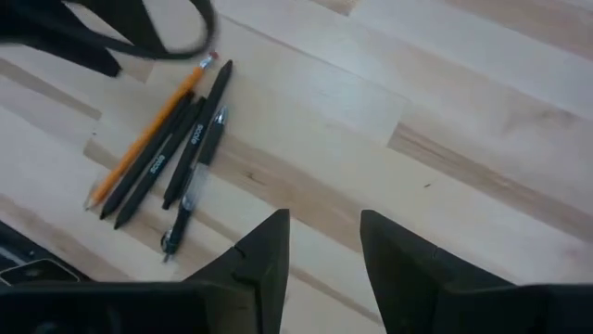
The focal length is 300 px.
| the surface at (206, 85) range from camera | 10.9 inches |
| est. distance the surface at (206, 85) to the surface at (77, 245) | 7.7 inches |
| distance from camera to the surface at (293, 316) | 10.1 inches |
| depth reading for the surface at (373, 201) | 9.9 inches |
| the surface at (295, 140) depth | 10.4 inches |
